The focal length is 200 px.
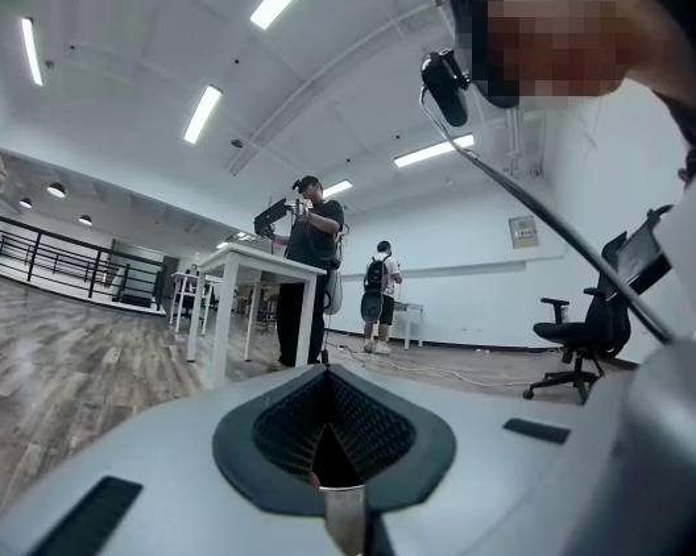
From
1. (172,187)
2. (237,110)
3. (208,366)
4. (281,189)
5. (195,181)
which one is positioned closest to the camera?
(208,366)

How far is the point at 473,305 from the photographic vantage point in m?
3.279

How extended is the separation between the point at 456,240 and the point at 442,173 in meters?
1.314

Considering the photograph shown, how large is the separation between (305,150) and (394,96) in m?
1.895

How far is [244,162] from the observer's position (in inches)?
137.89

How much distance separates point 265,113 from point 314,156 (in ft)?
4.016

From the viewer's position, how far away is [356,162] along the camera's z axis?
3.584 metres

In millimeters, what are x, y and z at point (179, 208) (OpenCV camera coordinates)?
(-3309, -1378, 3013)

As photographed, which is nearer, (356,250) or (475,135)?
(475,135)

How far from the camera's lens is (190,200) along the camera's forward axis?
10.405 ft

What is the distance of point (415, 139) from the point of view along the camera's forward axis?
2.917 meters

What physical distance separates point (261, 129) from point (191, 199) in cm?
204.5

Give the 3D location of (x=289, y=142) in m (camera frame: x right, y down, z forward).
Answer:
(-1.048, -2.538, 3.165)

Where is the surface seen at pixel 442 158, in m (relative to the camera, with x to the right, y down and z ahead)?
(1.738, -2.117, 3.126)

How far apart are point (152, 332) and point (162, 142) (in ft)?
12.501

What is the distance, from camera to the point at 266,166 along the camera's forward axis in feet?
12.335

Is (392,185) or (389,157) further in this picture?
(392,185)

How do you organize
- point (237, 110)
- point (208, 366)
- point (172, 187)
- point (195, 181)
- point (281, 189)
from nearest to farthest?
point (208, 366) < point (237, 110) < point (172, 187) < point (195, 181) < point (281, 189)

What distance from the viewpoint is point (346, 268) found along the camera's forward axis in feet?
16.493

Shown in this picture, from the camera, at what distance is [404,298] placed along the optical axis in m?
4.078

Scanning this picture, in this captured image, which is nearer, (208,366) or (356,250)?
(208,366)

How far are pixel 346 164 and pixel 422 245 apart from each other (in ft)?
7.391

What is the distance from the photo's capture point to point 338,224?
150.5 cm
